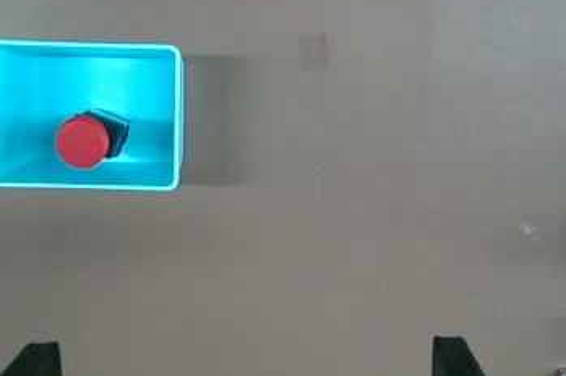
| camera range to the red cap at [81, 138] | 45.3 centimeters |
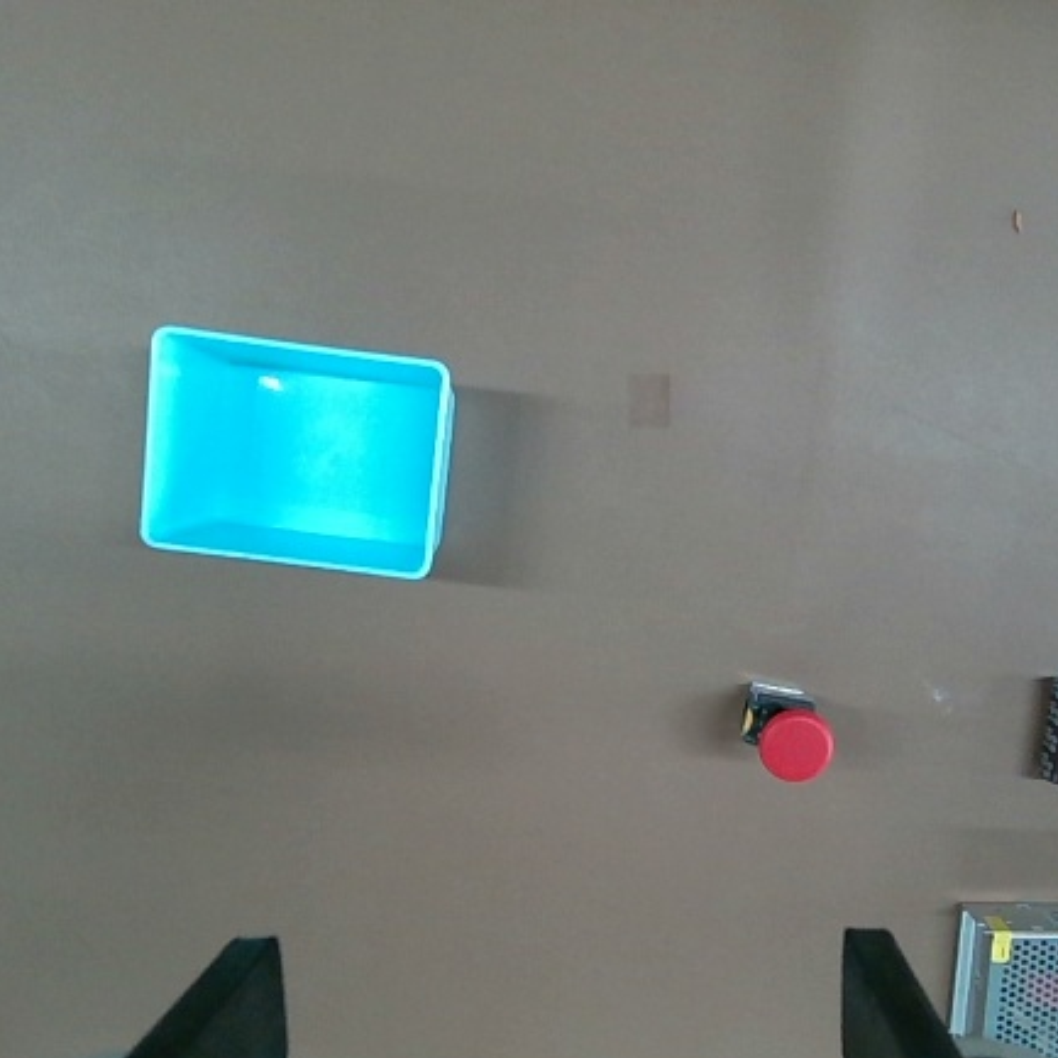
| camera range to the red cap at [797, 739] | 49.1 centimeters |
